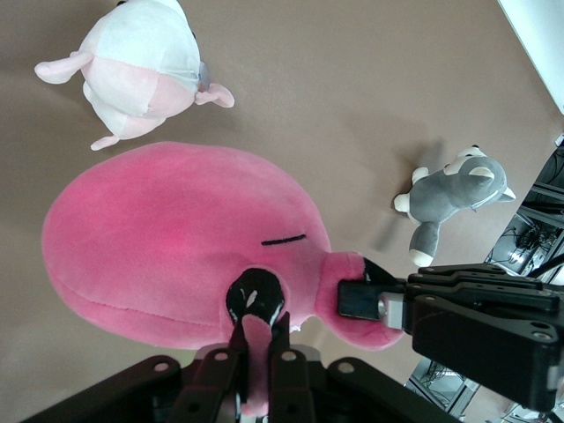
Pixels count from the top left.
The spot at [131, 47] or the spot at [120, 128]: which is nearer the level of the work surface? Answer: the spot at [120, 128]
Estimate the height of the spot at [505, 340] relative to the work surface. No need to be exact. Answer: approximately 437 mm
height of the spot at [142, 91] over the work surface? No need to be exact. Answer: approximately 159 mm
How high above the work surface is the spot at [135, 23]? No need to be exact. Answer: approximately 154 mm
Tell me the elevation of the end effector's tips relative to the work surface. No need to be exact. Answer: approximately 380 mm
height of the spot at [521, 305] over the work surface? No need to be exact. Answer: approximately 425 mm
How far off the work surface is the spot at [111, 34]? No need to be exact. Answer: approximately 151 mm
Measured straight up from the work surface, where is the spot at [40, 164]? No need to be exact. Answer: approximately 0 mm
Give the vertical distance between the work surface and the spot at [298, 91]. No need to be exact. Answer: approximately 0 mm
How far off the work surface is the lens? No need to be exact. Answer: approximately 492 mm
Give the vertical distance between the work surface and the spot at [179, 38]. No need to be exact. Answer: approximately 158 mm
